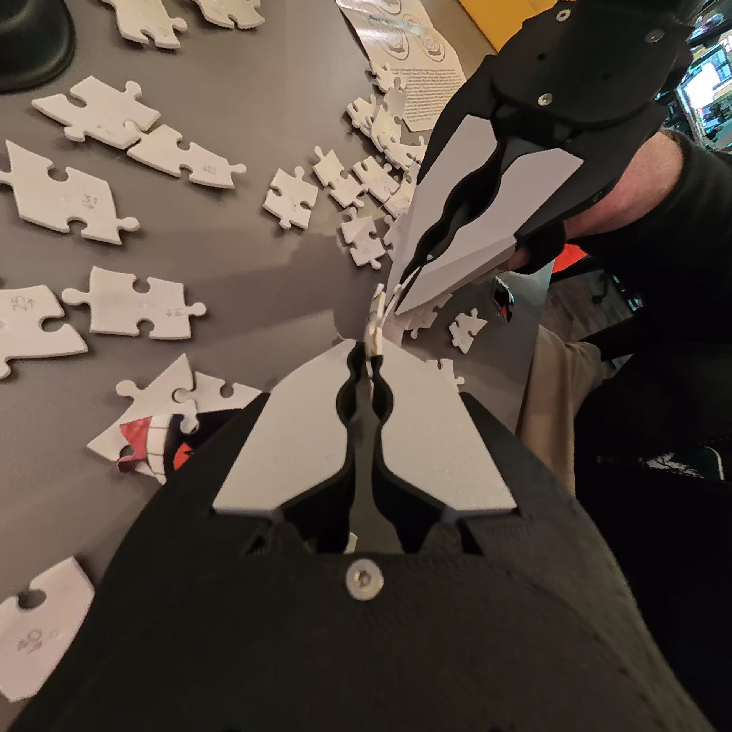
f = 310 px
- Please report the distance between the lens and the point at column 650, row 260.
[A] 8.9 inches
[B] 15.8 inches
- [A]
- Say whether the point at column 527, row 462 is located less than 1.9 inches from the camera that shot this.
[A] Yes
[B] No
- [B]
- Please tell me the depth of the point at column 344, row 51 as seen from the camera.
[A] 6.1 inches
[B] 9.0 inches
- [B]
- How far is the point at column 663, row 134 from where the picture was taken?
[A] 3.3 inches
[B] 7.1 inches
[C] 15.0 inches
- [B]
- The point at column 35, row 222 vs the point at column 525, row 77, which is nearer the lens?
[A] the point at column 35, row 222
[B] the point at column 525, row 77
- [A]
